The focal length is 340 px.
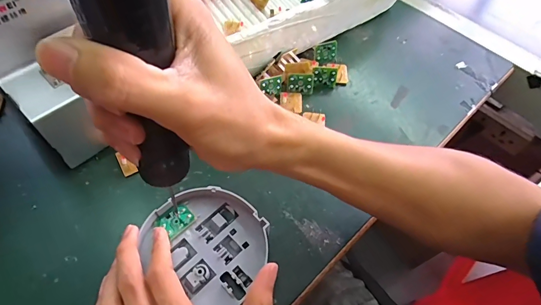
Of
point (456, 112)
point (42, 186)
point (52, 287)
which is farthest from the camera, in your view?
point (456, 112)

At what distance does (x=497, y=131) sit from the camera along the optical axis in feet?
2.296

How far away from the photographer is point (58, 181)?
0.320 m

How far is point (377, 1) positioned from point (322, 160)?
0.324 meters

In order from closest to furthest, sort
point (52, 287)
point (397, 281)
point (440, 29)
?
point (52, 287), point (440, 29), point (397, 281)

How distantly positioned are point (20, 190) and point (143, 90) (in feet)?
0.851

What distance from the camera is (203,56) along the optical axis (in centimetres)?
16.1

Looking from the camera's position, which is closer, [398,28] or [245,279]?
[245,279]

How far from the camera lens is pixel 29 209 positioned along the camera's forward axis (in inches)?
12.04

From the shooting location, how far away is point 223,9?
0.432 meters

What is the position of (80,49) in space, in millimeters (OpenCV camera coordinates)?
(-73, -40, 131)

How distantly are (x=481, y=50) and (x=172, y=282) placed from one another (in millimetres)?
469

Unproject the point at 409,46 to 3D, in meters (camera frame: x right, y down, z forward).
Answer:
(0.183, -0.139, 0.450)

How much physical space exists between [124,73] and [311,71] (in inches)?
11.42

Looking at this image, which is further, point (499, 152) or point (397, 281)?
point (397, 281)

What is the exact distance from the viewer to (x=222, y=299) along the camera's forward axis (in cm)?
26.1

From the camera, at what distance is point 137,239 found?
10.65 inches

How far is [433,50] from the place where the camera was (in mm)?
446

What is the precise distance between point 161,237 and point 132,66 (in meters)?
0.176

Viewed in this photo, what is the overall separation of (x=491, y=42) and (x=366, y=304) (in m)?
1.023

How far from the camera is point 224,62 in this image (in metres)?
0.167

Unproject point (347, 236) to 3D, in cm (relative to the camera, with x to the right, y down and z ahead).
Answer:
(6.9, 7.6, 30.9)
